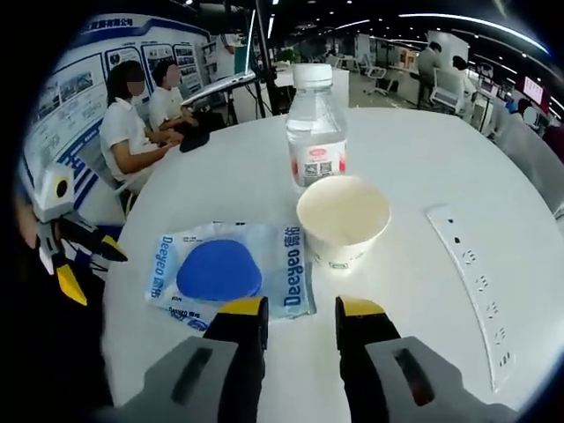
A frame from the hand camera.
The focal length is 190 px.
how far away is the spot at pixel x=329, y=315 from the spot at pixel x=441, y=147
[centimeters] ~46.9 centimeters.
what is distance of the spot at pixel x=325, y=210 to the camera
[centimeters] ~14.8 centimeters.
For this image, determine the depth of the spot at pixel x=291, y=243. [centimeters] ~19.8 centimeters.
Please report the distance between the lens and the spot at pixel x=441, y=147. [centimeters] ~35.0 centimeters.
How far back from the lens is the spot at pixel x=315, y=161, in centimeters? ~16.2 centimeters.
